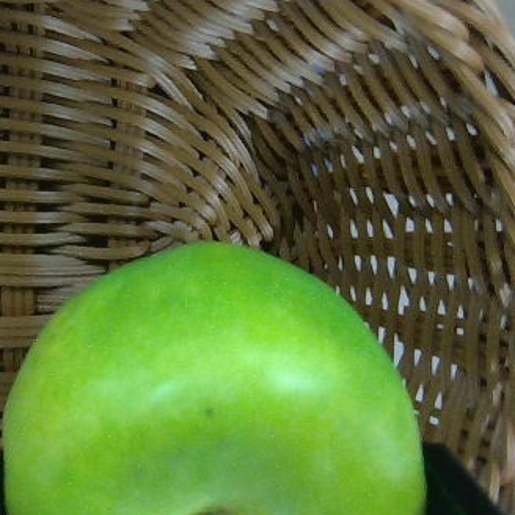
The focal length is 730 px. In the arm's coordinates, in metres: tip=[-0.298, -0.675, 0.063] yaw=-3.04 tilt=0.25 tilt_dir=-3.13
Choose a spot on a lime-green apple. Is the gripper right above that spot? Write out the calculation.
Lime-green apple: at (211, 427)
Spot straight below the gripper: (207, 471)
Error right in the picture ≈ -0.011 m
Error up in the picture ≈ 0.028 m
Picture right, in the arm's axes = (cos(yaw), sin(yaw)) = (cos(-3.04), sin(-3.04)) = (-0.995, -0.101)
Picture up, in the arm's axes = (-sin(yaw), cos(yaw)) = (0.101, -0.995)
Move = error right * picture right + error up * picture up = -0.011 * (-0.995, -0.101) + 0.028 * (0.101, -0.995) = (0.014, -0.027) m
Target = tip + move = (-0.298, -0.675) + (0.014, -0.027) = (-0.284, -0.702) m
Distance to move = sqrt(0.014^2 + (-0.027)^2) = 0.030 m
Lined up (within 0.02 m)? 0.030 >= 0.02, so no
